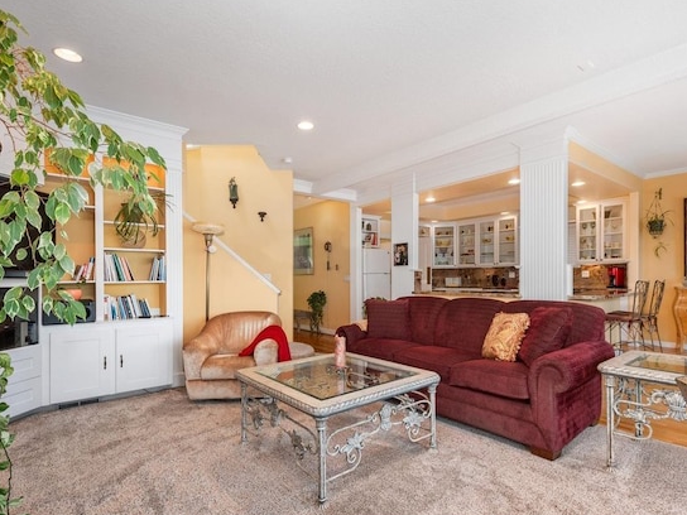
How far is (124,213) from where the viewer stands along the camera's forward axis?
12.6ft

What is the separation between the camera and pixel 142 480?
2.27 metres

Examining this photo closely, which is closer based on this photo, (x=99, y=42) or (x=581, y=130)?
(x=99, y=42)

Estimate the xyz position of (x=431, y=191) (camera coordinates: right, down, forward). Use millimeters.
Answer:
(1211, -919, 5471)

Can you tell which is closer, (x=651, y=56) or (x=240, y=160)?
(x=651, y=56)

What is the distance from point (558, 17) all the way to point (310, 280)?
6.42 meters

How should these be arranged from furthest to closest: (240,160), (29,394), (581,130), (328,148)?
(240,160) > (328,148) > (581,130) > (29,394)

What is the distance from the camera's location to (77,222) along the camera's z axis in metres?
3.87

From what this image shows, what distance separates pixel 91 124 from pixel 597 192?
259 inches

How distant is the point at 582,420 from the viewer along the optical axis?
8.88ft

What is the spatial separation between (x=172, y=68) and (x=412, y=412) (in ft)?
9.72

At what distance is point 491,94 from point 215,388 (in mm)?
3478

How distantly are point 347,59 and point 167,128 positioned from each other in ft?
7.24

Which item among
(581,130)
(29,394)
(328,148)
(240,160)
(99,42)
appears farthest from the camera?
(240,160)

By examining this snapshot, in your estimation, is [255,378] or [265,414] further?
[265,414]

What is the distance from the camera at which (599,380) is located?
9.62ft

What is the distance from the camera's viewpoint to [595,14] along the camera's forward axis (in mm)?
2331

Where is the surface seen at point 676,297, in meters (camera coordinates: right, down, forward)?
(4.72, 0.56, 5.66)

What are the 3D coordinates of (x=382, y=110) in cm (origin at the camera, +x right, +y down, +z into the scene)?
(36, -137, 368)

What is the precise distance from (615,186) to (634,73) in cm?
291

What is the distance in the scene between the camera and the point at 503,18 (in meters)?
2.36

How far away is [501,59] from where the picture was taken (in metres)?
2.82

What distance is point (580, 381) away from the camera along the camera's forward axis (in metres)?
2.54
